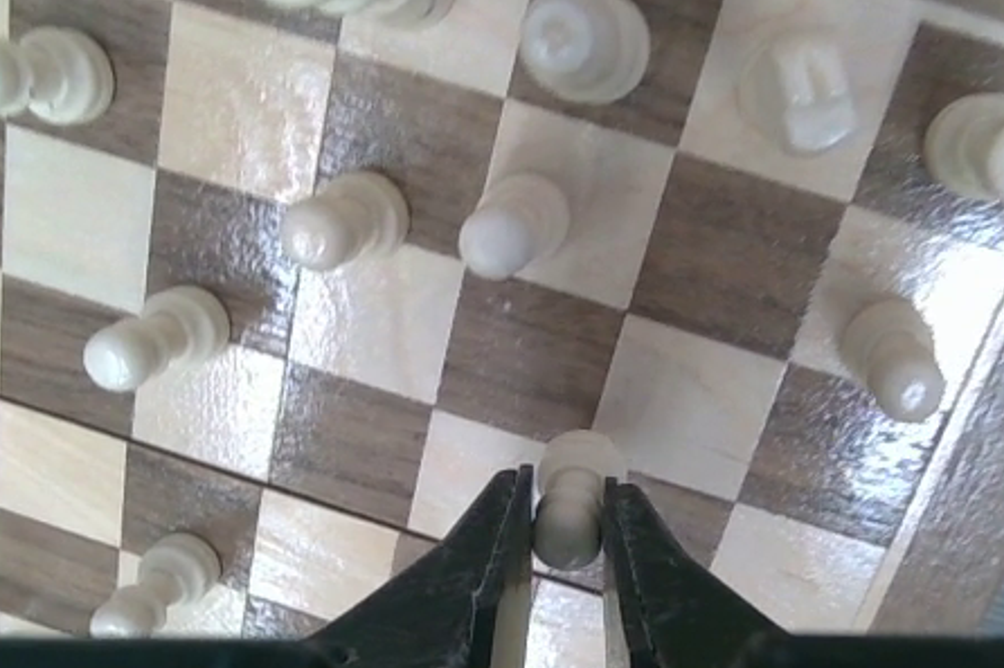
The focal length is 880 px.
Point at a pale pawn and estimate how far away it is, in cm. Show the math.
Pixel: (181, 329)
Edges: (88, 374), (221, 308)
Apparent size = √((221 − 88)² + (374 − 308)²) = 148 px
Actual size ≈ 2.7 cm
Depth = focal length × actual size ÷ apparent size = 880 × 2.7 ÷ 148 = 16.1 cm
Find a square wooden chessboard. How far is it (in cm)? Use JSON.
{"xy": [377, 385], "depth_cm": 17.2}
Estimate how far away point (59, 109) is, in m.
0.152
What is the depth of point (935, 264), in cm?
15.0
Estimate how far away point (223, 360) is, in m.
0.175
